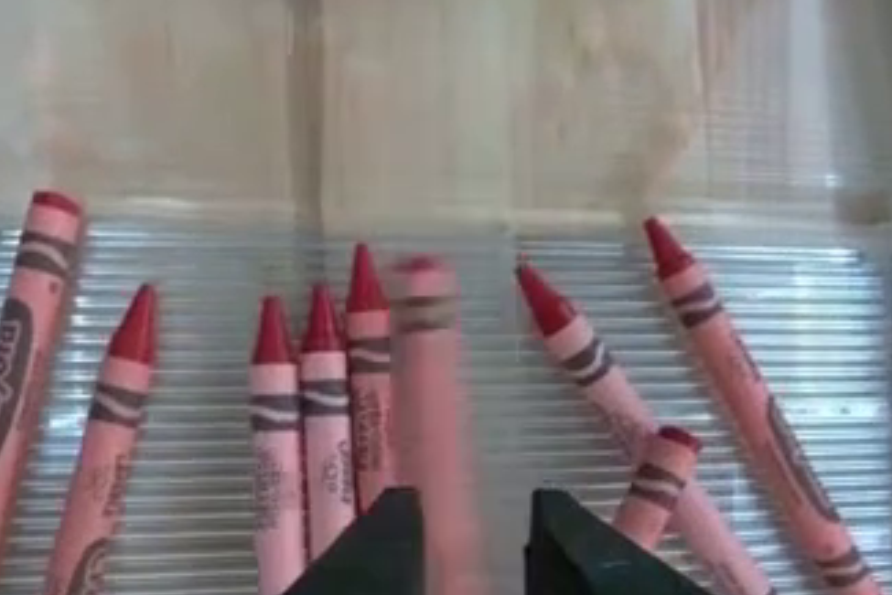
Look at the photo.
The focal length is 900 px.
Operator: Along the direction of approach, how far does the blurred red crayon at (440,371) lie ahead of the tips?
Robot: Approx. 2.6 in
